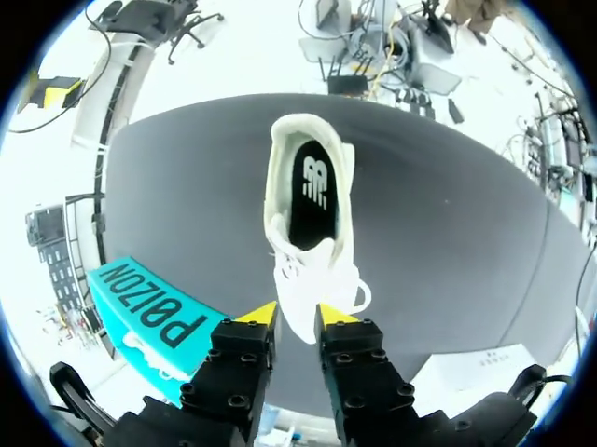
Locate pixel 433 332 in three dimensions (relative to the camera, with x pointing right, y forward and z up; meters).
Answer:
(0.234, 0.249, -0.182)

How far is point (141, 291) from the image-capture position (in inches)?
12.15

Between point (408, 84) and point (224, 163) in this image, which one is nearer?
point (224, 163)

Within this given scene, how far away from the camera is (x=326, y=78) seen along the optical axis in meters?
0.767

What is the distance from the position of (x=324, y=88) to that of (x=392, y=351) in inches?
41.27

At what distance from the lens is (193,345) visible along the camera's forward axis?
0.242 m

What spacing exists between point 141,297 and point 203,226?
0.713ft

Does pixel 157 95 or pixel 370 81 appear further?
pixel 157 95

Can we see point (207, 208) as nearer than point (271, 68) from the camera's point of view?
Yes

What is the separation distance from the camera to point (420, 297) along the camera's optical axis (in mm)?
248

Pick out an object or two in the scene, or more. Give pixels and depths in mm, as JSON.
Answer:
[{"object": "insole", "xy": [317, 182], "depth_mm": 219}, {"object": "teal shoebox", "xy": [154, 307], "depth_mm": 283}, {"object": "dark table", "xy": [448, 234], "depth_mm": 224}, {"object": "white shoe", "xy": [304, 214], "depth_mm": 232}]

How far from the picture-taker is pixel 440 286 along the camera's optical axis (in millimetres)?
237

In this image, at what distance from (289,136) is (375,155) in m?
0.131

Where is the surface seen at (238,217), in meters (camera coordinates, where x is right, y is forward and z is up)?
(-0.094, 0.294, 0.017)

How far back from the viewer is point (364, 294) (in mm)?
268

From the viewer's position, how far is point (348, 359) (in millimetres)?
67

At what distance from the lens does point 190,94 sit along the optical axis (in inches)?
42.74

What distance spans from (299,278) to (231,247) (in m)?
0.168
